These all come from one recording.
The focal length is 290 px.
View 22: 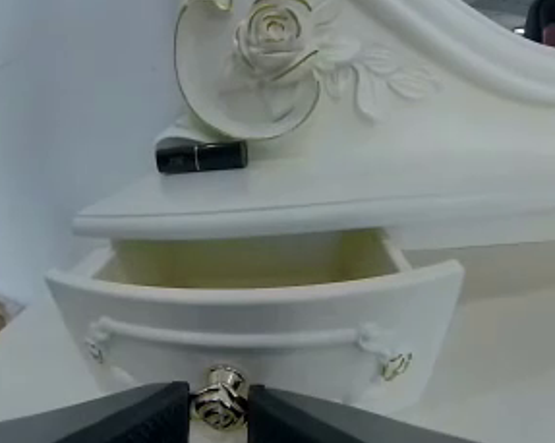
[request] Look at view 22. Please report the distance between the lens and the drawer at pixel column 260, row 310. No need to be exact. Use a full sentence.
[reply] The camera is separated from the drawer at pixel column 260, row 310 by 101 mm.
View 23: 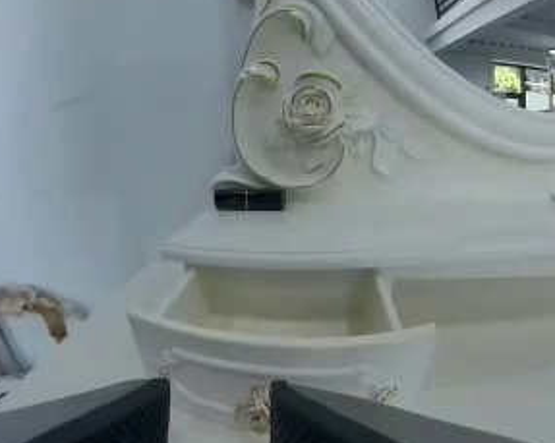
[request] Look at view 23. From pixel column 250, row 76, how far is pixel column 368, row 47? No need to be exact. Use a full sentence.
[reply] The direct distance between pixel column 250, row 76 and pixel column 368, row 47 works out to 115 mm.
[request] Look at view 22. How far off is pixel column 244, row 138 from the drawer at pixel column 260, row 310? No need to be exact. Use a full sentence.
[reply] The distance of the drawer at pixel column 260, row 310 from pixel column 244, row 138 is about 163 mm.
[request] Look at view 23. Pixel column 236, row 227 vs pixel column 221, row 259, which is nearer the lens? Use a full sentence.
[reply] Checking pixel column 236, row 227 against pixel column 221, row 259, the one with less depth is pixel column 221, row 259.
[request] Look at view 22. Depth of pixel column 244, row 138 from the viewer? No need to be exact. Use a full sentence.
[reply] Pixel column 244, row 138 has a depth from the camera of 229 mm.
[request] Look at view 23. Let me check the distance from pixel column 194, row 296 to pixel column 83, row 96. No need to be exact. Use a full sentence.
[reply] The direct distance between pixel column 194, row 296 and pixel column 83, row 96 works out to 340 mm.
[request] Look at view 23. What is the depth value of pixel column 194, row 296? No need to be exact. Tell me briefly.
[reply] Pixel column 194, row 296 is at a depth of 219 mm.
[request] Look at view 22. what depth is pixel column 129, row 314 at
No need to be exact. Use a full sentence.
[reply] From the look of it, pixel column 129, row 314 is 101 mm from the camera.
